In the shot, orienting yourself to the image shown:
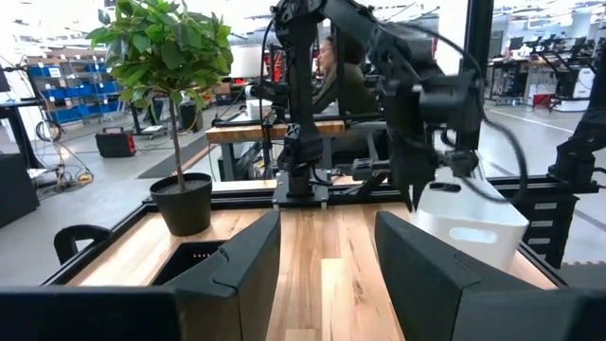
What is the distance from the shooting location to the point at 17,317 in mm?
34

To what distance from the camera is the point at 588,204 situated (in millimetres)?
2359

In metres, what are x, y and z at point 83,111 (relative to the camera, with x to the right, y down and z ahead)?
(-3.455, -0.963, 4.740)

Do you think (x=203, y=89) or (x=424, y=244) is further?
(x=203, y=89)

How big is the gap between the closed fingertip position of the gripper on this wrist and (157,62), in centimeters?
46.9

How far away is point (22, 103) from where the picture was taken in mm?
3356

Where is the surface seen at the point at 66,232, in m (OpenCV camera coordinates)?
(-0.443, 0.111, 0.564)

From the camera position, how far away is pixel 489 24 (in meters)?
0.569

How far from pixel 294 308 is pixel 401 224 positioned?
0.358 metres

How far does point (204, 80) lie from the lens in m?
0.528

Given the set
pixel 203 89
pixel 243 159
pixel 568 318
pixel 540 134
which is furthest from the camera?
pixel 540 134

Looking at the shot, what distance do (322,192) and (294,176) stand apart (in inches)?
2.91

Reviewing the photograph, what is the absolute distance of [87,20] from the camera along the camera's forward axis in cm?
459.0

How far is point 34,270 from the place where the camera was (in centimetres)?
191.8

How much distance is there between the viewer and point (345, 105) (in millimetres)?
1597

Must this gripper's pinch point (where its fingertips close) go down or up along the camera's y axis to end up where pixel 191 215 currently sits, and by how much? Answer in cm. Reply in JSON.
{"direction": "down", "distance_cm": 6.3}

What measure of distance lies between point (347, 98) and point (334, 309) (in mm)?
1320

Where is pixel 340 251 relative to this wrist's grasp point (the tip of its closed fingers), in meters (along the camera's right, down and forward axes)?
(0.050, 0.115, 0.415)

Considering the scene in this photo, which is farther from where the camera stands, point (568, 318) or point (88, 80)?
point (88, 80)

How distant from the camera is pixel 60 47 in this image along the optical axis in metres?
4.453

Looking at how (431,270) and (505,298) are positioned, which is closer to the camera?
(505,298)

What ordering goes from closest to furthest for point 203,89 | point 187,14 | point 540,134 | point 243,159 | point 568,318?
point 568,318, point 187,14, point 203,89, point 243,159, point 540,134

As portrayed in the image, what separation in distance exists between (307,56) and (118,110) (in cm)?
566.7

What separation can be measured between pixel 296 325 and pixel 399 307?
0.332 meters

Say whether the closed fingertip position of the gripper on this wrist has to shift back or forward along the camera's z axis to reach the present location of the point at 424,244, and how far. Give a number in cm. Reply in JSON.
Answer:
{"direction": "back", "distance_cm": 3.2}

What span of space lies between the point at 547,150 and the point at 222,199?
3641mm

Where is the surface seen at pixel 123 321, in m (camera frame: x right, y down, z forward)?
(-0.021, 0.017, 0.034)
